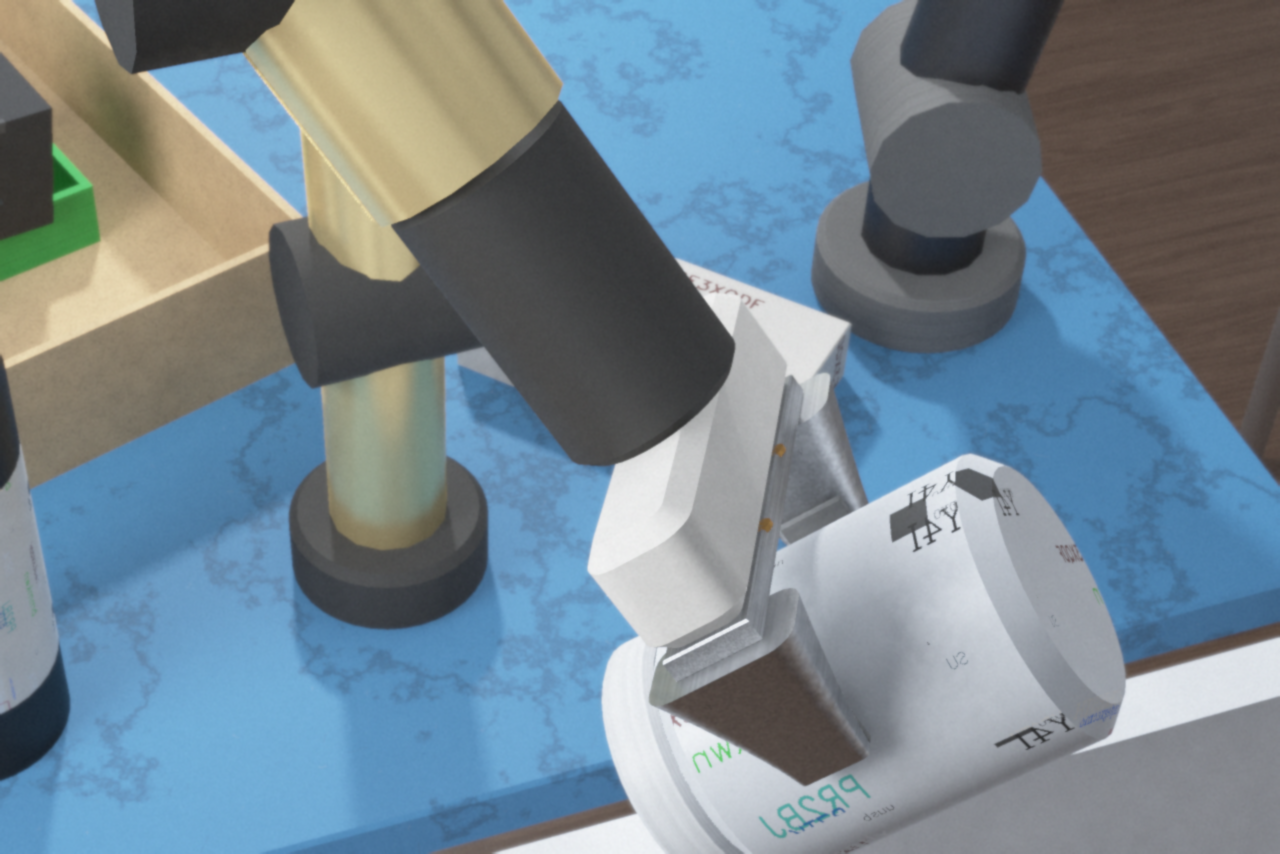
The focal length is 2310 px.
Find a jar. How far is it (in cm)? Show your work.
Location: (916, 657)
Opposite edges: (789, 545), (926, 819)
Span in pixels = sqrt((926 - 789)**2 + (819 - 545)**2) = 306 px
True span ~ 7.0 cm
Depth = focal length * true span / span in pixels = 2310 * 7.0 / 306 = 52.8 cm
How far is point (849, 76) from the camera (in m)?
1.299
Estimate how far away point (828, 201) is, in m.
1.218
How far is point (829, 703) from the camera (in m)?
0.490
